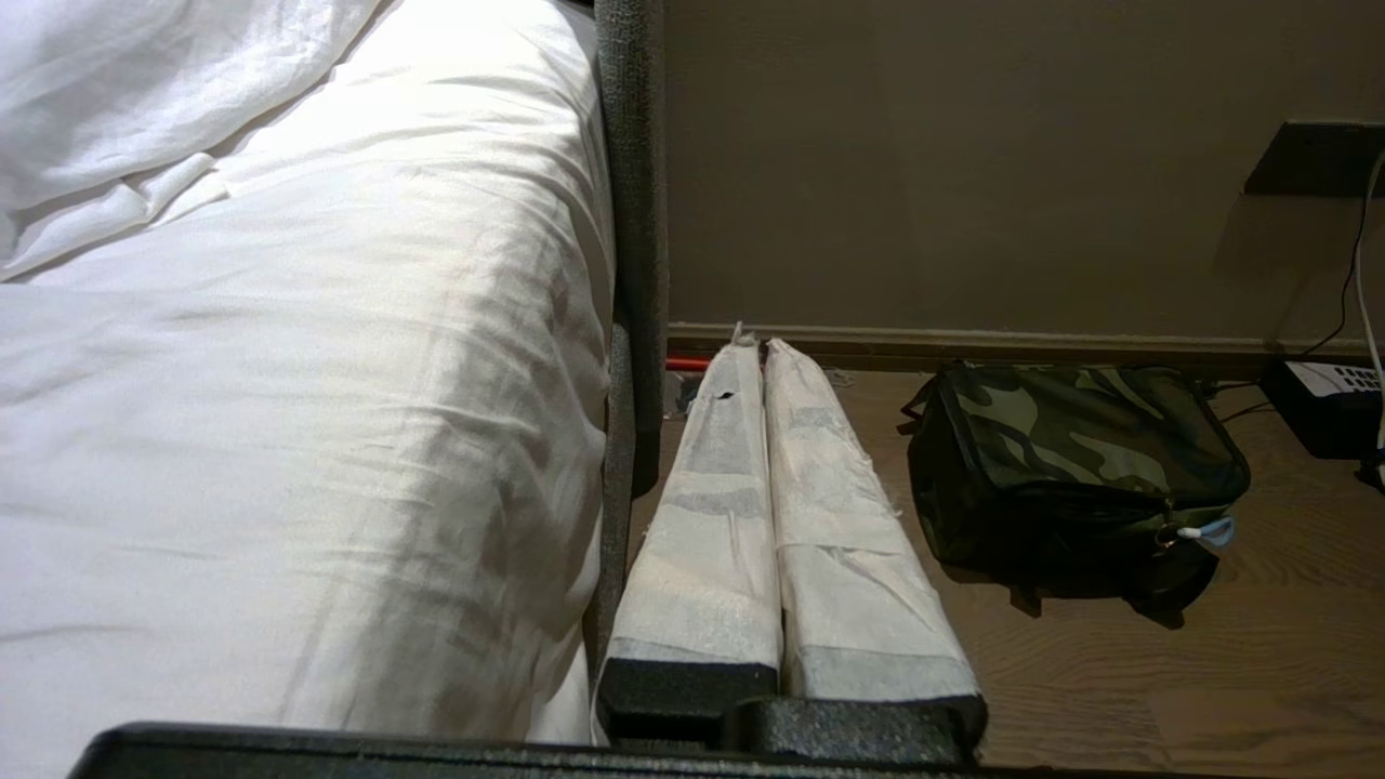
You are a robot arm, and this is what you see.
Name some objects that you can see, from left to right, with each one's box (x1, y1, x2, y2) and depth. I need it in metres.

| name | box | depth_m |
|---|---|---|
| bed | [0, 0, 667, 779] | 0.243 |
| white duvet | [0, 0, 379, 280] | 0.327 |
| camouflage bag | [900, 365, 1250, 612] | 0.736 |
| black wall socket | [1242, 122, 1385, 199] | 0.834 |

